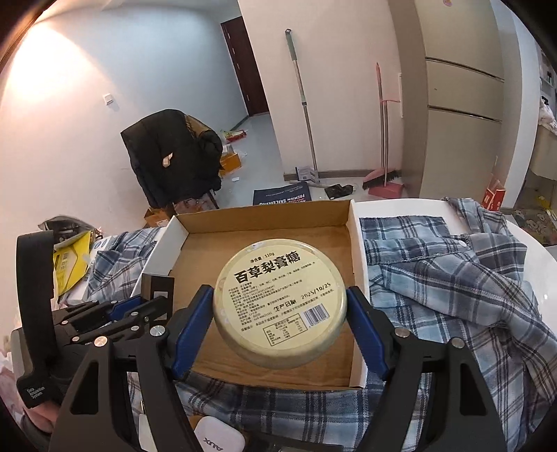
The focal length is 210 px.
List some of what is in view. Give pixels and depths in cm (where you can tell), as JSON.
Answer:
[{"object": "white table", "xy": [539, 266]}, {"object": "round cream candy tin", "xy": [281, 303], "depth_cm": 9.6}, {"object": "black box", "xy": [157, 292], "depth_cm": 18.7}]

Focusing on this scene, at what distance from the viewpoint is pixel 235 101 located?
10.921 feet

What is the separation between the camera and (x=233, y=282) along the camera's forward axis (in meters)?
0.103

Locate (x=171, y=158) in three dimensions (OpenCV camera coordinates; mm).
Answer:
(-664, -463, 1166)

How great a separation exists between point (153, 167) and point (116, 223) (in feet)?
2.271

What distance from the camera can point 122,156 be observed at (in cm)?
143.0

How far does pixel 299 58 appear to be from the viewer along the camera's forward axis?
1.028 m

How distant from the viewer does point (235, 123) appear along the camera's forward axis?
133.70 inches

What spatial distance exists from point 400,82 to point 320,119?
0.638 meters

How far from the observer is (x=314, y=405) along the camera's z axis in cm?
13.2

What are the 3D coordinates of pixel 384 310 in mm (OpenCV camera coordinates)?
(102, 75, 177)

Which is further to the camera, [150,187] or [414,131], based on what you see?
[150,187]

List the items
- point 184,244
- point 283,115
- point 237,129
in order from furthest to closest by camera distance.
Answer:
point 237,129 → point 283,115 → point 184,244

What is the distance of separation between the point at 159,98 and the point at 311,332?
2.581 m

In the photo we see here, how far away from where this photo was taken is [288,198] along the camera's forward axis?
5.138 feet

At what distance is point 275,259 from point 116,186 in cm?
193.0

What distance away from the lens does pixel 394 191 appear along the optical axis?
1280 millimetres

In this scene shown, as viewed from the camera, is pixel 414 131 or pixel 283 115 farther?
pixel 283 115
